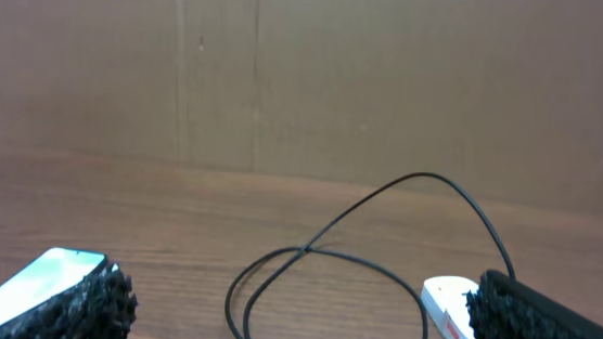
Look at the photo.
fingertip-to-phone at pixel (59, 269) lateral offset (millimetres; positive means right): -276
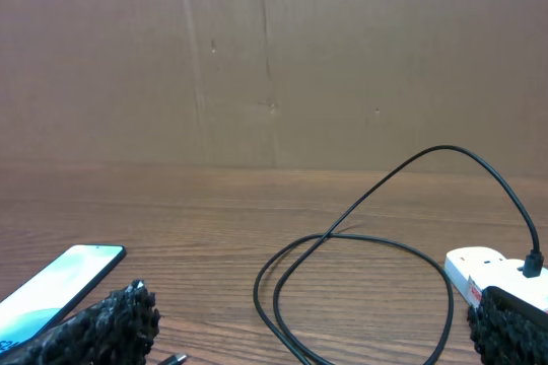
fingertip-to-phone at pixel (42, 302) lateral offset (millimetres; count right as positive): -284
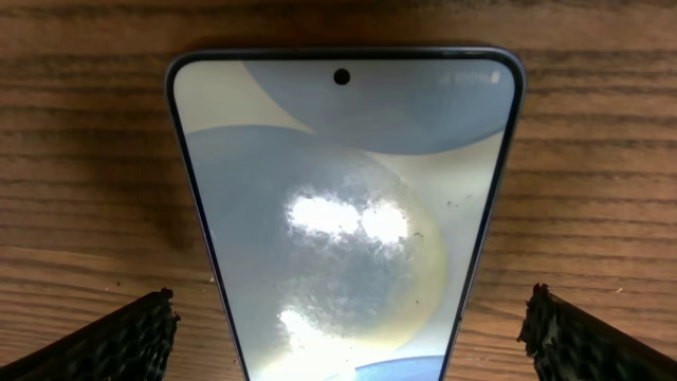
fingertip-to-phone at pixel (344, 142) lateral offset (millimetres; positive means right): 2
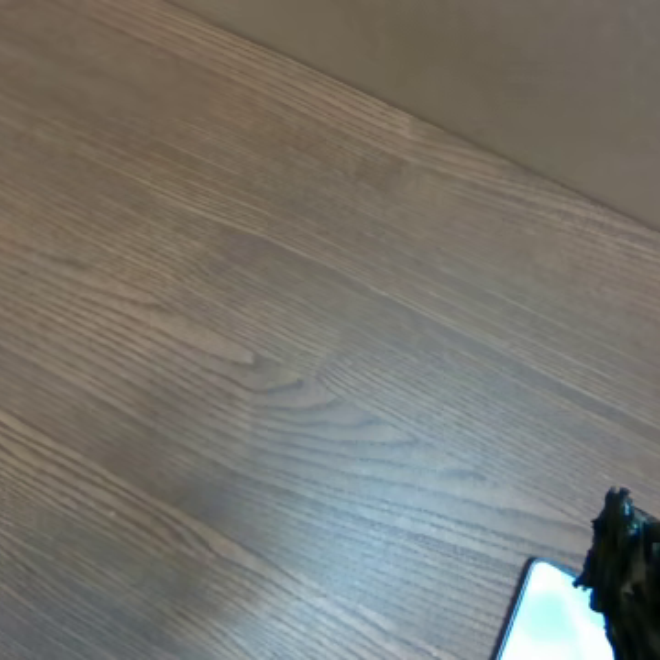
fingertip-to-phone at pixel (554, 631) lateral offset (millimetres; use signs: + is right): 190
